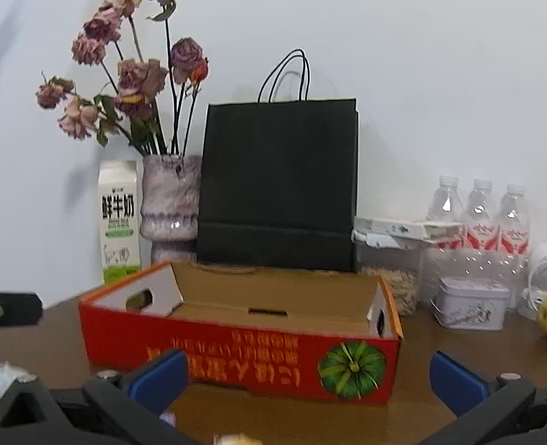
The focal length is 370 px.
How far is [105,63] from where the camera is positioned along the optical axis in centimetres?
79.5

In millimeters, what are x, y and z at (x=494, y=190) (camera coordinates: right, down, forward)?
(394, -66, 584)

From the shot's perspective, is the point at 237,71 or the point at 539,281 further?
the point at 237,71

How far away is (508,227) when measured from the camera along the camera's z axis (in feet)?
1.78

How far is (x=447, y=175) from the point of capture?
0.61m

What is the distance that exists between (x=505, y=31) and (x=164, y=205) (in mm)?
716

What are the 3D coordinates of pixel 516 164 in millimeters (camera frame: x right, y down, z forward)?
(436, -117, 567)

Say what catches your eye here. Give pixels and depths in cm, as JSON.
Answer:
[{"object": "open red cardboard box", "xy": [253, 354], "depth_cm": 31.8}, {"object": "tin", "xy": [471, 304], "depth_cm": 48.1}]

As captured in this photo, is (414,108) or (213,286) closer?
(213,286)

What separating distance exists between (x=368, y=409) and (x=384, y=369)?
4.2 cm

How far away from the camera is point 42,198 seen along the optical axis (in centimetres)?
89.4

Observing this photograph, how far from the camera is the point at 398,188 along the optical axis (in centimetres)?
63.8

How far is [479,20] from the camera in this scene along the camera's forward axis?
1.830ft

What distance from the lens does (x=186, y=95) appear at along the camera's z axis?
29.15 inches

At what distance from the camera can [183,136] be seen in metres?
0.75

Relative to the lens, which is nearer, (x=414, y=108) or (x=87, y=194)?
(x=414, y=108)

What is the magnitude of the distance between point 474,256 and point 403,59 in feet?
1.24

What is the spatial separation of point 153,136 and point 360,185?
1.256 ft
